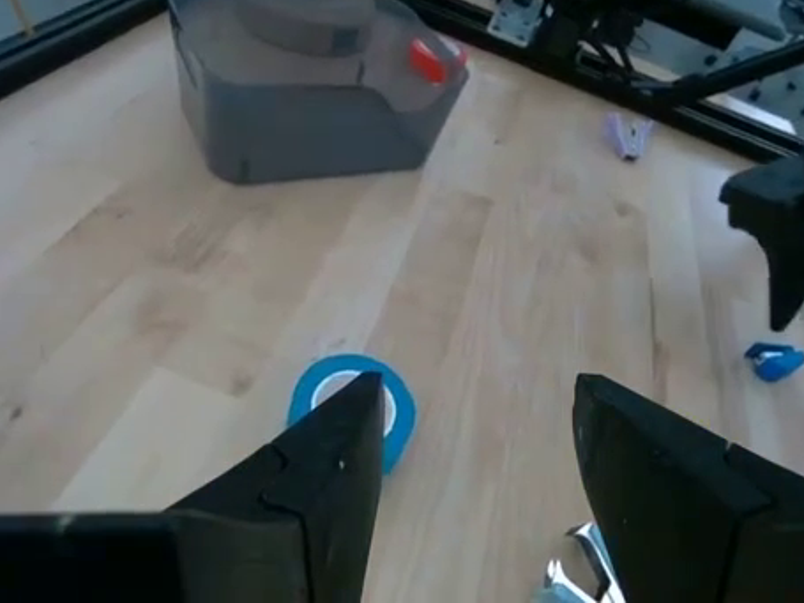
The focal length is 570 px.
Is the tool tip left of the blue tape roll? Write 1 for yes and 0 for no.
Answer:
0
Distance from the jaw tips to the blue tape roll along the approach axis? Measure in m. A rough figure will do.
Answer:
about 0.17 meters
